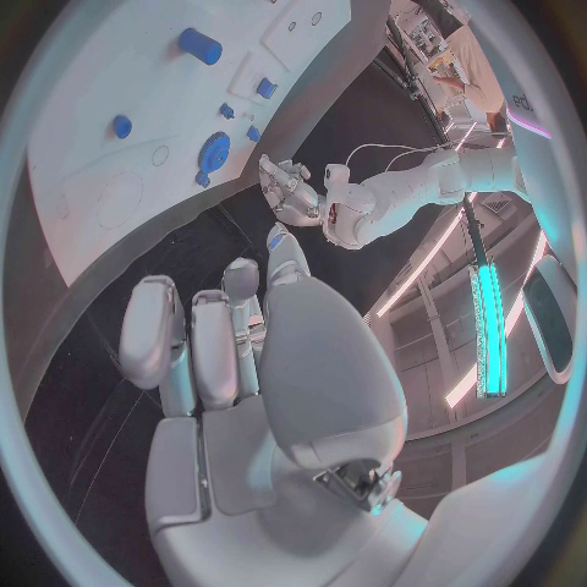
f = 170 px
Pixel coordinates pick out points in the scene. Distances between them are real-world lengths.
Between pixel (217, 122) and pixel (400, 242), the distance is 124.5 cm.
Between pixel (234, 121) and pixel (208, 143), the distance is 5.6 cm.
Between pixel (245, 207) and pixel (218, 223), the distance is 15.9 cm.
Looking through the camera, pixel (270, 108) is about 25.2 cm away.
